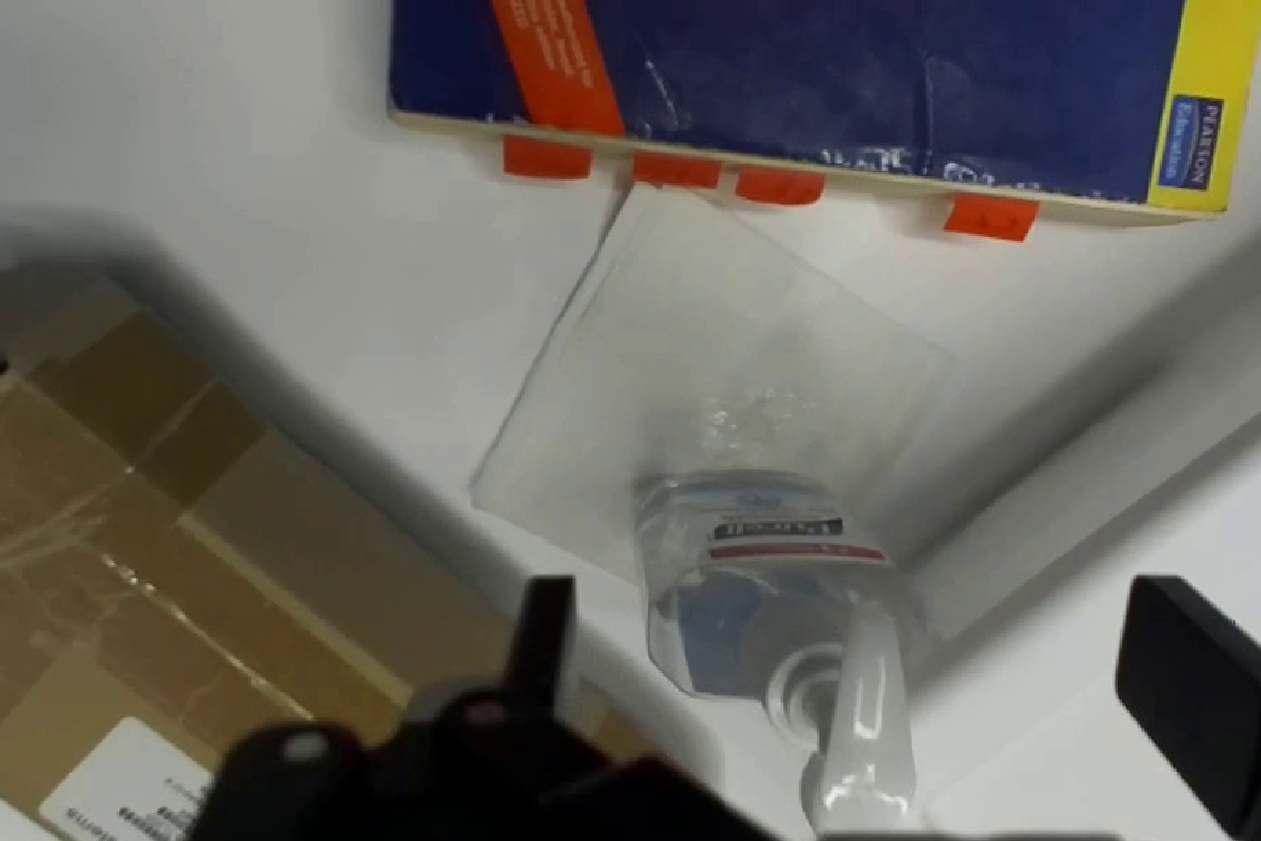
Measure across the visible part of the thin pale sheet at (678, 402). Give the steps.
True span ≈ 12.2 cm
Edges: (553, 331), (858, 505)
Span in pixels = sqrt((858 - 553)^2 + (505 - 331)^2) = 351 px
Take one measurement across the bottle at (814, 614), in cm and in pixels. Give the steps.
True span ≈ 5.3 cm
Edges: (729, 697), (882, 549)
Span in pixels = sqrt((882 - 729)^2 + (697 - 549)^2) = 213 px
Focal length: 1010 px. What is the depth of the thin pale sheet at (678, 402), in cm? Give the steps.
Depth = focal length * true span / span in pixels = 1010 * 12.2 / 351 = 35.1 cm
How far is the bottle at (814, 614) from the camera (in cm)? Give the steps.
Depth = focal length * true span / span in pixels = 1010 * 5.3 / 213 = 25.1 cm
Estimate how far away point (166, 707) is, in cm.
29.6
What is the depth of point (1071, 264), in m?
0.34
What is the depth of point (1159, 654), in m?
0.15
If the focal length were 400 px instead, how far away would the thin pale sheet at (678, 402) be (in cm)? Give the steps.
Depth = focal length * true span / span in pixels = 400 * 12.2 / 351 = 13.9 cm
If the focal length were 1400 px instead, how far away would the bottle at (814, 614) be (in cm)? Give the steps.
Depth = focal length * true span / span in pixels = 1400 * 5.3 / 213 = 34.8 cm
